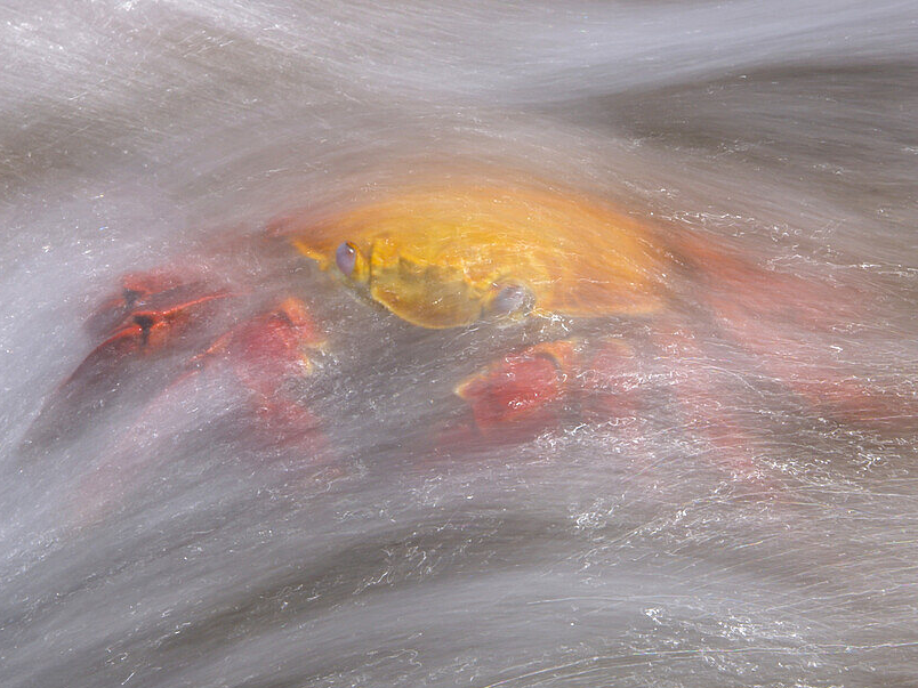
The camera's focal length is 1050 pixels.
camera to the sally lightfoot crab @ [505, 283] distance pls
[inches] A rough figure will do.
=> Depth: 8 inches.
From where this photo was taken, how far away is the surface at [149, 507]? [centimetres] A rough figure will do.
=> Its depth is about 20 centimetres.
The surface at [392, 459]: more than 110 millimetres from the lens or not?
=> yes
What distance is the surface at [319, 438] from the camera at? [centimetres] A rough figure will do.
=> Depth: 20 centimetres.
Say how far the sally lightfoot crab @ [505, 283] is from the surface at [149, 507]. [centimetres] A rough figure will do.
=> About 8 centimetres apart.
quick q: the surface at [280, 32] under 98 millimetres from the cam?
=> no
